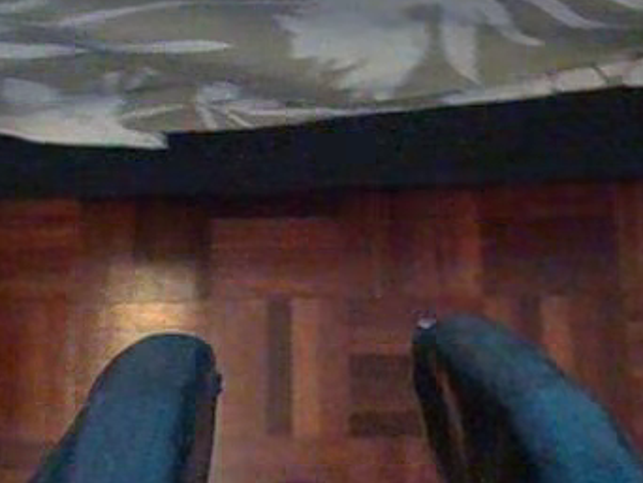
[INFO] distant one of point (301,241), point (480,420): point (301,241)
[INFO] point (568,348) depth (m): 0.703
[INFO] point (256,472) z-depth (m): 0.679
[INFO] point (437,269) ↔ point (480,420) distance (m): 0.640
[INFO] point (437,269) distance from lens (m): 0.713
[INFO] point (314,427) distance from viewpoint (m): 0.687
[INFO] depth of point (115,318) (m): 0.711
